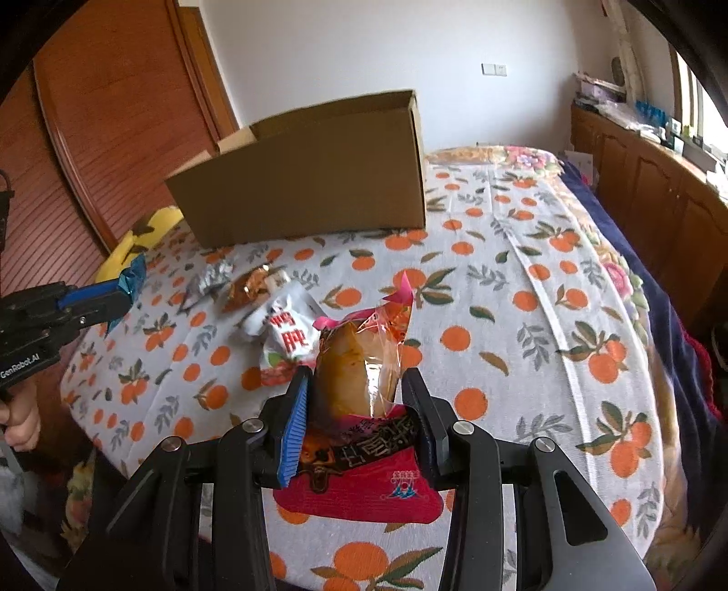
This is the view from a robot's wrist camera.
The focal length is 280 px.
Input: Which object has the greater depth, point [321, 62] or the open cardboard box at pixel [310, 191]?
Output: Point [321, 62]
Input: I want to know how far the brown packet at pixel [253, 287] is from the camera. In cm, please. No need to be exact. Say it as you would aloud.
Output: Twenty-four centimetres
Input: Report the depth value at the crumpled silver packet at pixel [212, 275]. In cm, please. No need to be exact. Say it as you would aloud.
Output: Twenty-seven centimetres
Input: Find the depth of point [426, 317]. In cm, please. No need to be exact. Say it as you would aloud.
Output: Twenty centimetres
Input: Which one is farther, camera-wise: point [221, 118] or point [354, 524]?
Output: Point [221, 118]
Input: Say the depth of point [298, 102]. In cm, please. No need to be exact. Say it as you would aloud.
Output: One hundred sixty-five centimetres
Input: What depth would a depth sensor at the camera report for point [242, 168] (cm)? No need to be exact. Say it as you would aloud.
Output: Twenty-five centimetres
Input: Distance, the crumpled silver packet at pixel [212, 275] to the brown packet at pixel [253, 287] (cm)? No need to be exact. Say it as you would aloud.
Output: Six centimetres
